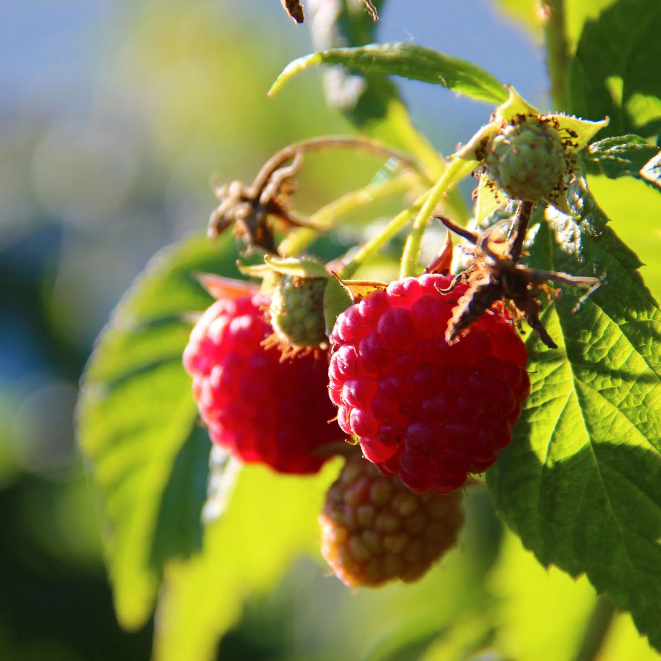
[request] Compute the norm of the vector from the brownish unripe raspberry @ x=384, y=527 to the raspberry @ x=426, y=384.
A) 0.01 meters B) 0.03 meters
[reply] B
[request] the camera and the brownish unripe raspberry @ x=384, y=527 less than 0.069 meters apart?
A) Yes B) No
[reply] B
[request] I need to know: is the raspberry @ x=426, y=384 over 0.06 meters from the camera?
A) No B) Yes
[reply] B
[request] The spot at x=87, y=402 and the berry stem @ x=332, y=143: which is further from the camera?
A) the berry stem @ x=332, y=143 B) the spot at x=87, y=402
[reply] B
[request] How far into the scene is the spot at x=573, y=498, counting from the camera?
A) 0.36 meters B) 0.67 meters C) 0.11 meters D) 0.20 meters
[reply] C
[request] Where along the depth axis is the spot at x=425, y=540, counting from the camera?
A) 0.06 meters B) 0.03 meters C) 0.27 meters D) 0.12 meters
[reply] D
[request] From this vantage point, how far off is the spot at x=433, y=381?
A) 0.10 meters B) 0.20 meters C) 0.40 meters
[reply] A
